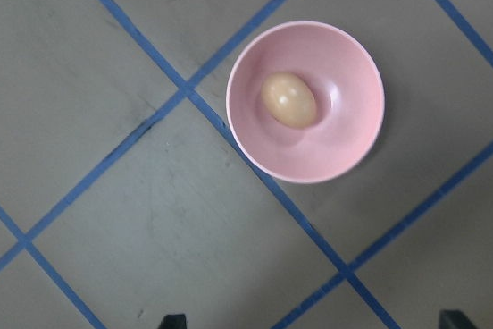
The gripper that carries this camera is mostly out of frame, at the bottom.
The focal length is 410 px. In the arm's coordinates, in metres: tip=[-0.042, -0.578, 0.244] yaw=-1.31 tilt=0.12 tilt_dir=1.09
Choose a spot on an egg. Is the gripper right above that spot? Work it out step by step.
Egg: at (288, 98)
Going straight down, the gripper lands at: (313, 227)
Error right in the image: about -0.021 m
Error up in the image: about 0.120 m
Image right, in the arm's axes = (cos(yaw), sin(yaw)) = (cos(-1.31), sin(-1.31)) = (0.258, -0.966)
Image up, in the arm's axes = (-sin(yaw), cos(yaw)) = (0.966, 0.258)
Move = error right * image right + error up * image up = -0.021 * (0.258, -0.966) + 0.120 * (0.966, 0.258) = (0.111, 0.051) m
Goal = tip + move = (-0.042, -0.578) + (0.111, 0.051) = (0.069, -0.527) m
Distance to move = sqrt(0.111^2 + 0.051^2) = 0.122 m
Lined up (within 0.02 m)? 0.122 >= 0.02, so no
